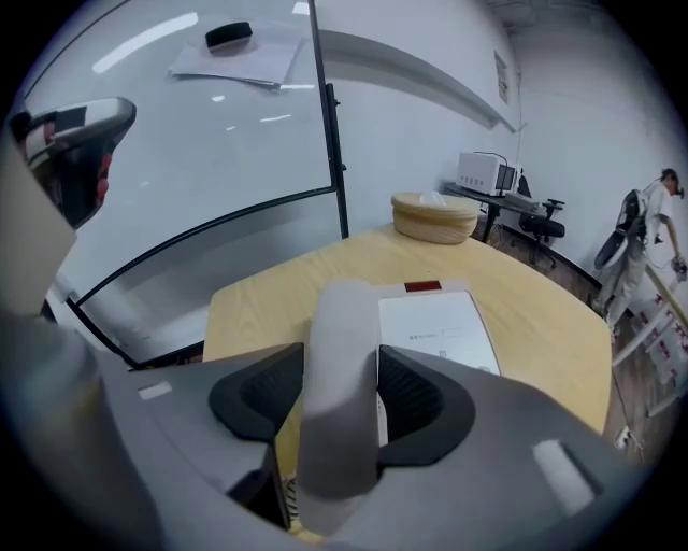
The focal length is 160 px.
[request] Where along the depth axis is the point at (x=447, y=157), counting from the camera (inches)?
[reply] 40.0 in
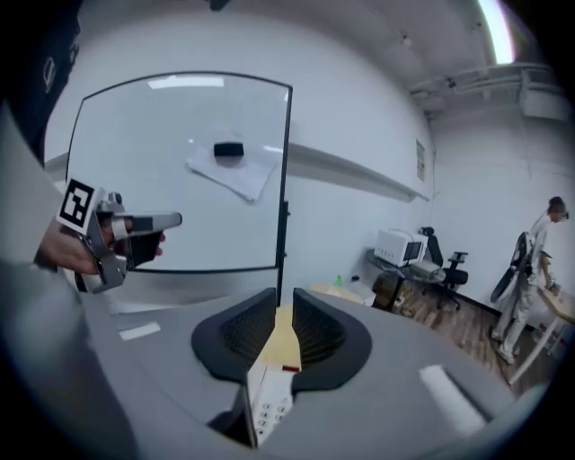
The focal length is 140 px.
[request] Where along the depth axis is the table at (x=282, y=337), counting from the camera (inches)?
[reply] 14.8 in
